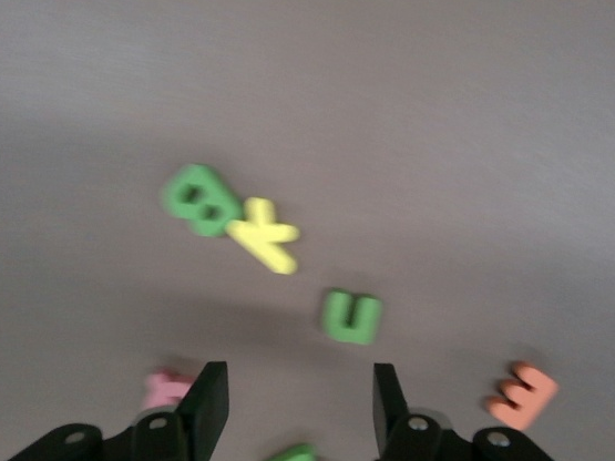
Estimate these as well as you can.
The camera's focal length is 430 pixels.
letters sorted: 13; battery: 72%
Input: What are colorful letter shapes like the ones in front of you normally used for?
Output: They are normally used for teaching children letters and spelling.
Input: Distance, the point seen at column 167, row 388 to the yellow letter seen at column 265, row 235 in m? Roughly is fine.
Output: 0.09 m.
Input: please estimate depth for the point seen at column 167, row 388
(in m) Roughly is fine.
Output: 0.21 m.
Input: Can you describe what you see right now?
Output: I see several colorful letter shapes scattered on a plain greyish surface, with the two dark fingers of my gripper at the bottom of the view.
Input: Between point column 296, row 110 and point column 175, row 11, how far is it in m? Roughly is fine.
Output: 0.07 m.
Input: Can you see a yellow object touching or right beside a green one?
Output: Yes, a yellow letter is right up against a green one.
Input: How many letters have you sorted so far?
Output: I have sorted 13 letters so far.
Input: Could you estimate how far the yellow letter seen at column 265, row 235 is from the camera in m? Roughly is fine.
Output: 0.20 m.
